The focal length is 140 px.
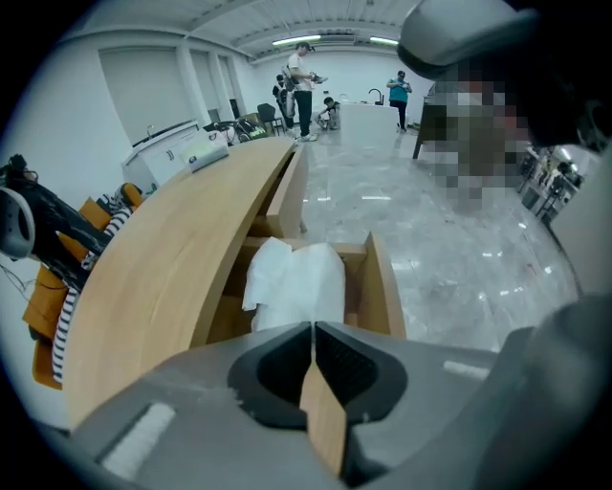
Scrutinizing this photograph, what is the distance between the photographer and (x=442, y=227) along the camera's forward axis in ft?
2.144

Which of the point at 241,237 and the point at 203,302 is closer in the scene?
the point at 203,302

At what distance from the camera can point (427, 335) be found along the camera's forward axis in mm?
371

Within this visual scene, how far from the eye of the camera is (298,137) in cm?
213.0

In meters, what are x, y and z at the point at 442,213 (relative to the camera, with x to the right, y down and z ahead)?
(0.847, -0.231, 0.721)

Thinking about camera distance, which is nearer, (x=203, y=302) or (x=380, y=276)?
(x=203, y=302)

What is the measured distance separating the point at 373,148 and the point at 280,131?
2648 mm

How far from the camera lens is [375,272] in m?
0.137

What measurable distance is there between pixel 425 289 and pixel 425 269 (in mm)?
98

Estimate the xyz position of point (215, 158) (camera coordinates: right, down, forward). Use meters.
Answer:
(-0.269, -0.261, 0.327)

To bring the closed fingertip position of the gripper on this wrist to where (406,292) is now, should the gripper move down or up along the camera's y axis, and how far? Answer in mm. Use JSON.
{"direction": "down", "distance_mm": 109}

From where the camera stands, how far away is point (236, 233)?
0.405 ft

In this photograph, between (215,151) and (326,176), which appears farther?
(326,176)

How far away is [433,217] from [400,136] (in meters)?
2.707

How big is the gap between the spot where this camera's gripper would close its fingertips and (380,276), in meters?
0.067

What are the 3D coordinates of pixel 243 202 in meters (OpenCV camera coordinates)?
(-0.078, -0.055, 0.155)

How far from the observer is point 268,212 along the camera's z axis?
162mm

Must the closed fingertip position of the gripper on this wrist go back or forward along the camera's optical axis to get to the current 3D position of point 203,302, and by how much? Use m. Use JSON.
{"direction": "back", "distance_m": 0.027}

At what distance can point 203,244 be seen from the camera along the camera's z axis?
0.118 metres

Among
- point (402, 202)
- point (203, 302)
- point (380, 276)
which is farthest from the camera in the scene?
point (402, 202)

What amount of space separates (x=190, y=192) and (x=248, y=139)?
169.2cm

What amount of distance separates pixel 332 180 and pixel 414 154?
1.224 meters

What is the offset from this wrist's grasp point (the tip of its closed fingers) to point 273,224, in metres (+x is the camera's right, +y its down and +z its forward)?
(-0.051, -0.084, 0.058)

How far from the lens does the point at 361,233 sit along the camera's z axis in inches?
26.83

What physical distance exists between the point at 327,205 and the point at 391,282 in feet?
2.603

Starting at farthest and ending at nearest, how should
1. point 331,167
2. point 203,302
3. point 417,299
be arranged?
point 331,167, point 417,299, point 203,302

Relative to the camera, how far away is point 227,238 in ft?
0.390
